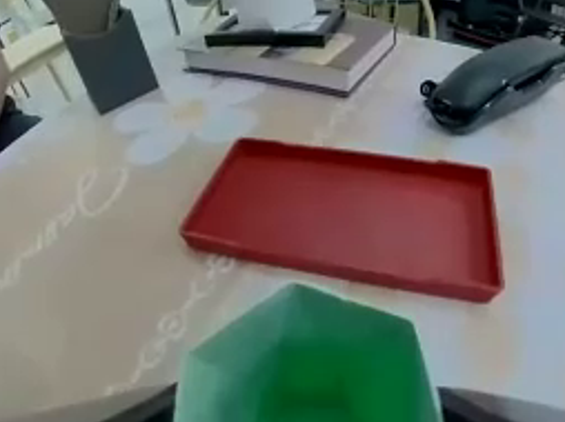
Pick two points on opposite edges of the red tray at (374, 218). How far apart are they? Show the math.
True span ~ 20.6 cm
Edges: (205, 189), (497, 237)
Span in pixels = sqrt((497 - 205)**2 + (237 - 189)**2) = 296 px
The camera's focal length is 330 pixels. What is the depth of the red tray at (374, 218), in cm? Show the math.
Distance from the camera = focal length * true span / span in pixels = 330 * 20.6 / 296 = 23.0 cm
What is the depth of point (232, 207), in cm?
23.4
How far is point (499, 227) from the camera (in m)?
0.212
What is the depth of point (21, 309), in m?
0.187
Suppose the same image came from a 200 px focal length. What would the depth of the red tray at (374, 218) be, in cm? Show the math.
Distance from the camera = focal length * true span / span in pixels = 200 * 20.6 / 296 = 13.9 cm
